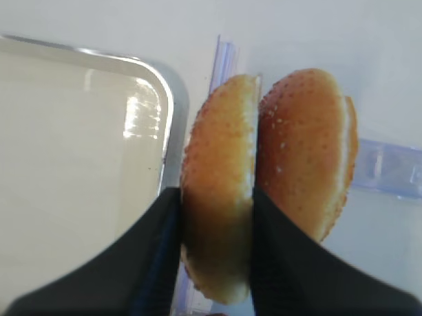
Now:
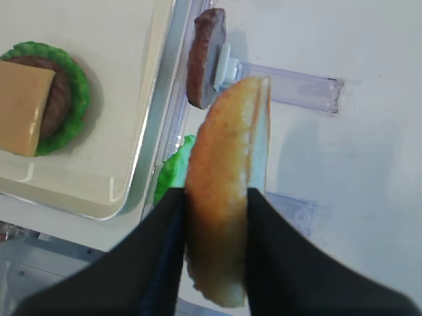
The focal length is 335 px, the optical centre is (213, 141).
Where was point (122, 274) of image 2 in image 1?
on the gripper
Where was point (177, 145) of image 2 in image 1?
out of view
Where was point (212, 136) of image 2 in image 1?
moved
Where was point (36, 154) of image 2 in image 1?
out of view
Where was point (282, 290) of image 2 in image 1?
on the gripper
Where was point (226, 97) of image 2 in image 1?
moved
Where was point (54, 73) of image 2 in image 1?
out of view
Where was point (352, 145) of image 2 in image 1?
out of view
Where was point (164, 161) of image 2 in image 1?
out of view
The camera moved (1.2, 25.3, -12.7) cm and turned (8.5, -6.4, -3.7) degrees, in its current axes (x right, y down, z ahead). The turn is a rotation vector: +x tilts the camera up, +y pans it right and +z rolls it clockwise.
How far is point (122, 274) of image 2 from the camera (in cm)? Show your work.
In image 1: it moves with the camera, so can't triangulate
Estimated depth ≈ 6.7 cm
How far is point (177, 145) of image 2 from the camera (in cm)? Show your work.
In image 1: out of view, so can't triangulate
Estimated depth ≈ 35.6 cm
